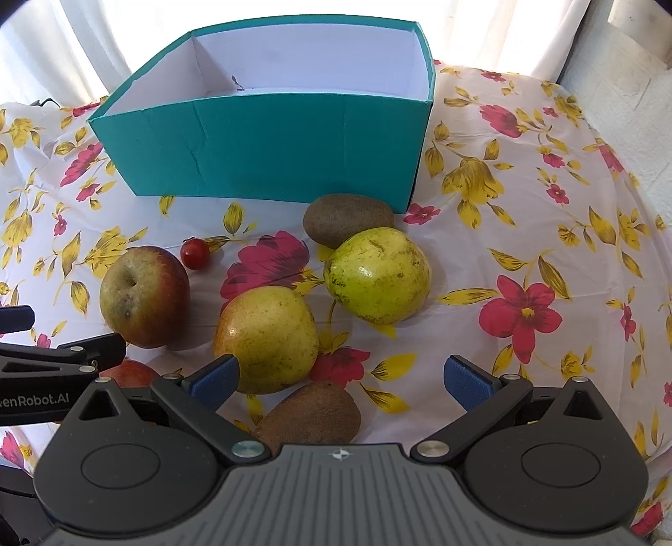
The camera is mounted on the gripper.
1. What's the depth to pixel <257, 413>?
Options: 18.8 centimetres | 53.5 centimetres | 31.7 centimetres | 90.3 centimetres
18.8 centimetres
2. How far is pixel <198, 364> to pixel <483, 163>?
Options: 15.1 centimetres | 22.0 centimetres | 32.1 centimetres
32.1 centimetres
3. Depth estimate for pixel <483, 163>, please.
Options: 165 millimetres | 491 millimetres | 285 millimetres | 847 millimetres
285 millimetres
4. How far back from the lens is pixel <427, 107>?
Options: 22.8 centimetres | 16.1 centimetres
16.1 centimetres
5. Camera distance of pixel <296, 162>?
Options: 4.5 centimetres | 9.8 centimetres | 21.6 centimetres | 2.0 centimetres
21.6 centimetres
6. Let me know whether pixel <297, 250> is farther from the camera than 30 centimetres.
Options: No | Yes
No
